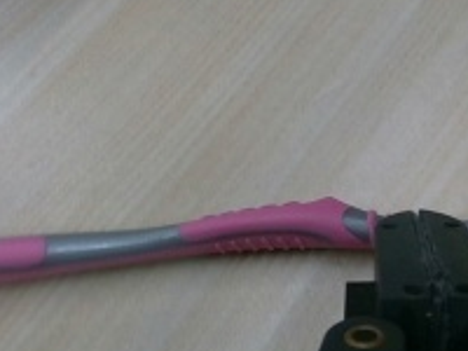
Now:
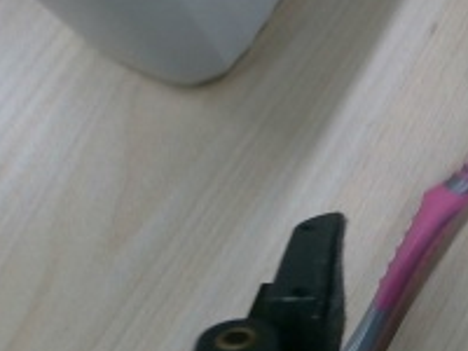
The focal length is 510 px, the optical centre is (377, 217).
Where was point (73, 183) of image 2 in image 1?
out of view
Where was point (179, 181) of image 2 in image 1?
out of view
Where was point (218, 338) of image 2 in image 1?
on the gripper
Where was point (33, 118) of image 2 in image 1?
out of view
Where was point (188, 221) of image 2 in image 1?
out of view
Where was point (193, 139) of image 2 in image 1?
out of view
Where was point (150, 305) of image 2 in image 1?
out of view
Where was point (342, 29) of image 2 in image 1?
out of view
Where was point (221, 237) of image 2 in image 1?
out of view
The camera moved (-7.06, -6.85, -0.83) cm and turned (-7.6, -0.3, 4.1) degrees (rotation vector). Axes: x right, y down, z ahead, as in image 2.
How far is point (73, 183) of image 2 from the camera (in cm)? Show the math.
Same point in image 1: out of view, so can't triangulate
Depth ≈ 16.2 cm
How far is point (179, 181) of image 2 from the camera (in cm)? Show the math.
Same point in image 1: out of view, so can't triangulate
Depth ≈ 15.8 cm
